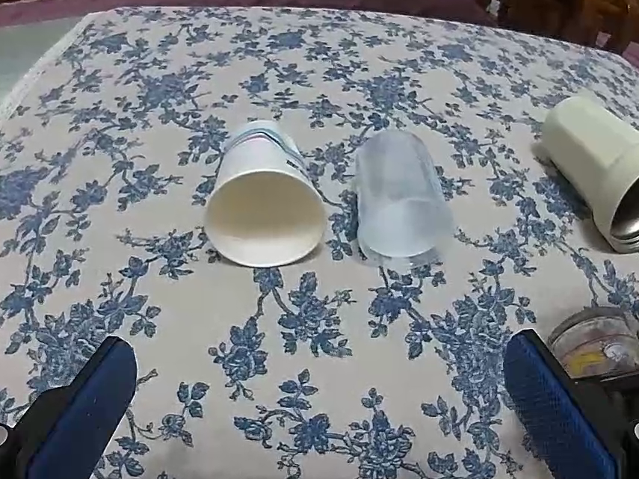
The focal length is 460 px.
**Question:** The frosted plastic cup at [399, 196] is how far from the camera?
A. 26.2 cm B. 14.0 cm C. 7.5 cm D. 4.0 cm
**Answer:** A. 26.2 cm

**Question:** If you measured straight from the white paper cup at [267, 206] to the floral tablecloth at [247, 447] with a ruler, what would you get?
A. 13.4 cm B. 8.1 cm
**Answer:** A. 13.4 cm

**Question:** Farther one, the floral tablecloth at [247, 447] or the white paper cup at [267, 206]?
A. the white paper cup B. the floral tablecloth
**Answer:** A. the white paper cup

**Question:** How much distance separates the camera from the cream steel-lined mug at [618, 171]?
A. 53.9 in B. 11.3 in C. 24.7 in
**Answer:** B. 11.3 in

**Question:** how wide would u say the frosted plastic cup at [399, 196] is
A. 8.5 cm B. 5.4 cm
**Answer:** B. 5.4 cm

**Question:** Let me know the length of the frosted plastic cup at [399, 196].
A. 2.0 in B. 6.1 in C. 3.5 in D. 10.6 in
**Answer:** C. 3.5 in

